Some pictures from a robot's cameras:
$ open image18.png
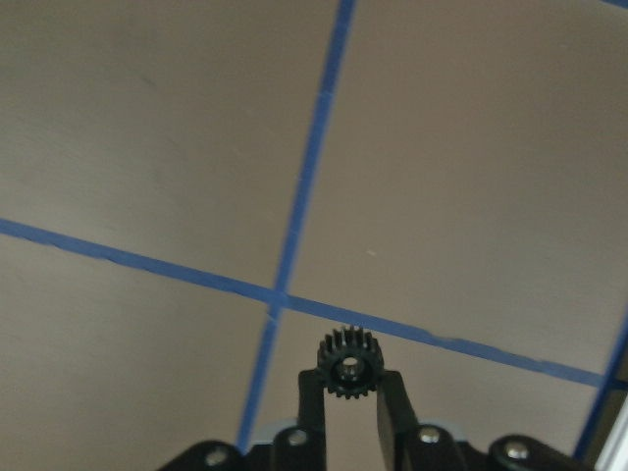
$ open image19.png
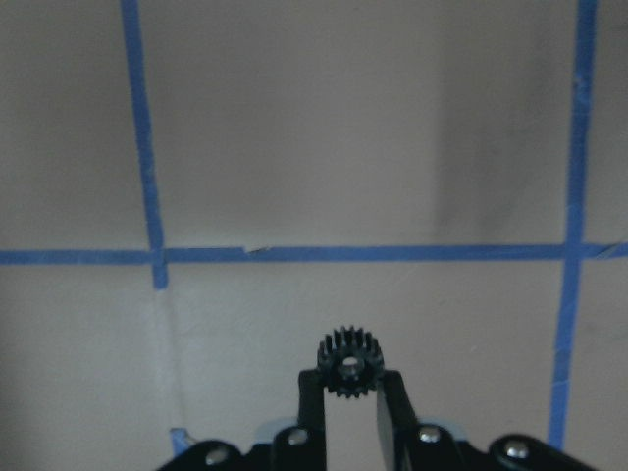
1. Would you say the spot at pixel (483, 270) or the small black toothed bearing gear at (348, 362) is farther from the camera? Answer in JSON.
{"value": "spot at pixel (483, 270)"}
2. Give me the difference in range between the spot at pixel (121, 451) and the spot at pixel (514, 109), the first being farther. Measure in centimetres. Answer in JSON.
{"value_cm": 7.1}
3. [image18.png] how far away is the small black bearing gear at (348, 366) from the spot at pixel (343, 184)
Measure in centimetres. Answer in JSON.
{"value_cm": 15.4}
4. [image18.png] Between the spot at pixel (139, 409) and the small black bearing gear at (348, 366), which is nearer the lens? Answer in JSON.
{"value": "small black bearing gear at (348, 366)"}
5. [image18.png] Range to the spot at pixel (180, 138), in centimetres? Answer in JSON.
{"value_cm": 29.1}
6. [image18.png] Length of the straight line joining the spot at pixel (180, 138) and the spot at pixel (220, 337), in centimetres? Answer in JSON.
{"value_cm": 13.6}
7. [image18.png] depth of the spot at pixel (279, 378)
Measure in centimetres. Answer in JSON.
{"value_cm": 32.1}
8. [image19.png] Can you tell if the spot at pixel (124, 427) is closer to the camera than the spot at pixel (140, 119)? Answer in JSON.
{"value": false}
